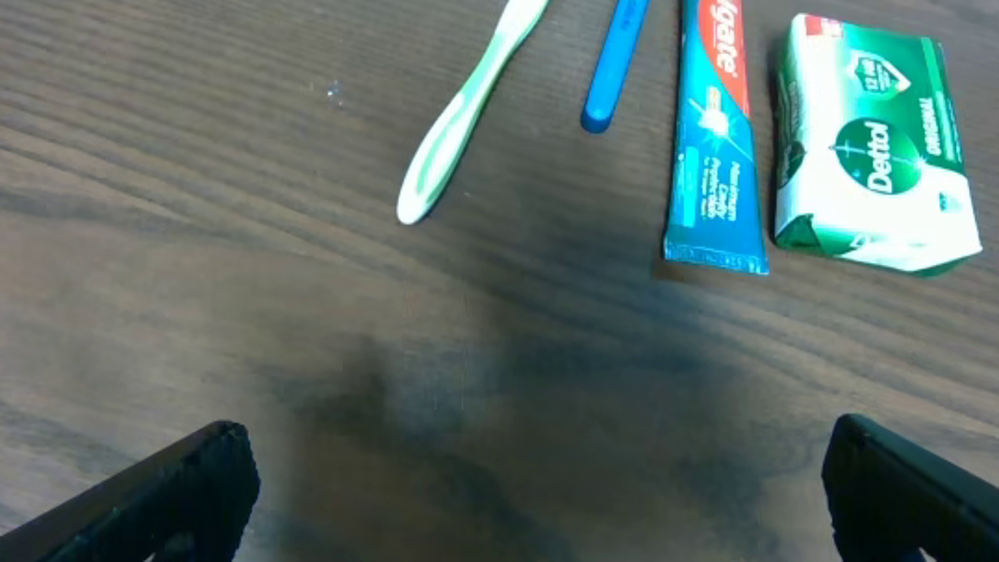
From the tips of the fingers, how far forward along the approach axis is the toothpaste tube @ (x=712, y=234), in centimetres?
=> 9.9 centimeters in the pointing direction.
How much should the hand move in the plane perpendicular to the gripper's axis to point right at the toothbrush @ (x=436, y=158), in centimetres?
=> Go 2.7 centimeters left and 1.1 centimeters up.
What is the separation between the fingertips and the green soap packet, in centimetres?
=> About 14.7 centimeters from the green soap packet.
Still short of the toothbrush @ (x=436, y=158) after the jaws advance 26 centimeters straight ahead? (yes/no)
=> No.
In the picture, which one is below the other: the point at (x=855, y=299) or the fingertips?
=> The fingertips appear below the point at (x=855, y=299) in the picture.
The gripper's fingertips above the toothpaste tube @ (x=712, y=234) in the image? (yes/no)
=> No.
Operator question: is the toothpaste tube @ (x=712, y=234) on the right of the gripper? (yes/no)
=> Yes.
